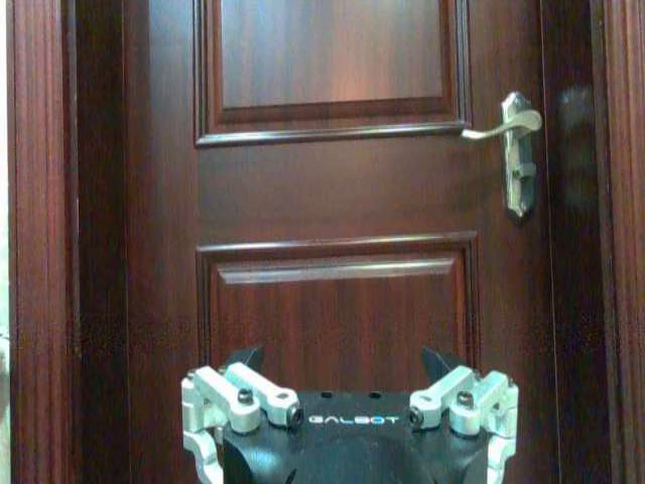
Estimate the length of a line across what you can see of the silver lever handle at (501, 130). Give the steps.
True size ≈ 10.6 cm
Opposite edges: (473, 140), (541, 118)
Apparent size = √((541 - 473)² + (140 - 118)²) = 71 px
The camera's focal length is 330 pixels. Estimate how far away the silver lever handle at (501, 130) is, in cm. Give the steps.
Distance from the camera = focal length × true size / apparent size = 330 × 10.6 / 71 = 49.3 cm
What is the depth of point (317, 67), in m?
0.532
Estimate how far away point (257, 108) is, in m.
0.529
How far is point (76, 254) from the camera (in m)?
0.425
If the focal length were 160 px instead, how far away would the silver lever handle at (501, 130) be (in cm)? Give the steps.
Distance from the camera = focal length × true size / apparent size = 160 × 10.6 / 71 = 23.9 cm
